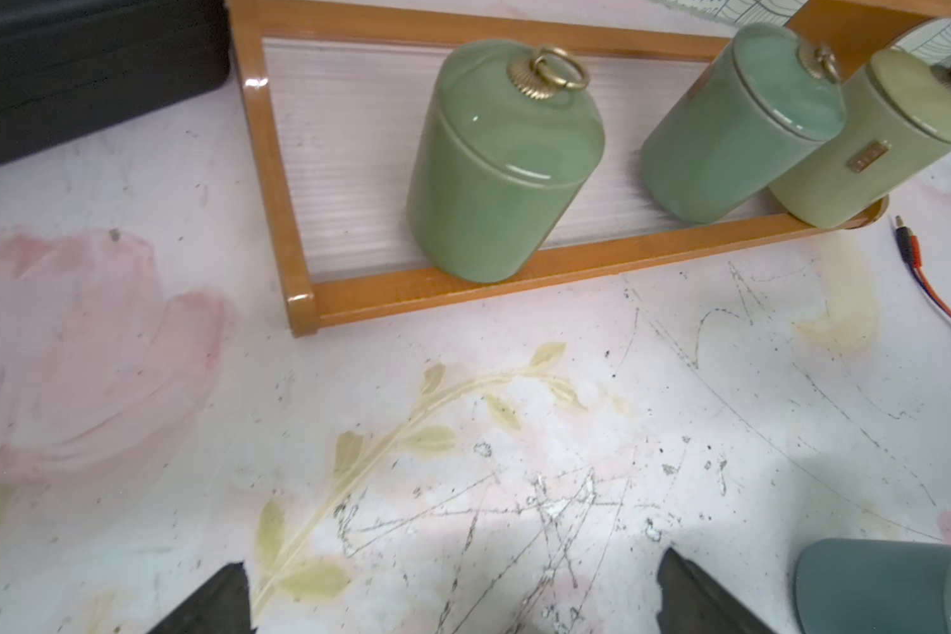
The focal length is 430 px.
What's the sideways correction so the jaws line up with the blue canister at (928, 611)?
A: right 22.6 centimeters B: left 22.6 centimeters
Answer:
A
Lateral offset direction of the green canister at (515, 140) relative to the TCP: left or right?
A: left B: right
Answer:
B
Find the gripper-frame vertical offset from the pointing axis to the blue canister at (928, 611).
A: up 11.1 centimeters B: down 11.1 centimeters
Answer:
B
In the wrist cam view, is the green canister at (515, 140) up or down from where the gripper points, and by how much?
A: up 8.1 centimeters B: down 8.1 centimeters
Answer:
A
